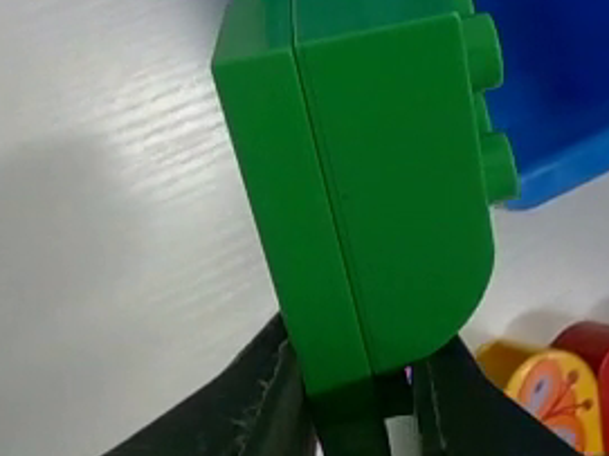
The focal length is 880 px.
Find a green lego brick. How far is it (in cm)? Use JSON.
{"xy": [398, 61], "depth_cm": 10.0}
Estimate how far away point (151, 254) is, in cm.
26.6
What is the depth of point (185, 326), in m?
0.271
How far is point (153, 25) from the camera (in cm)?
26.7
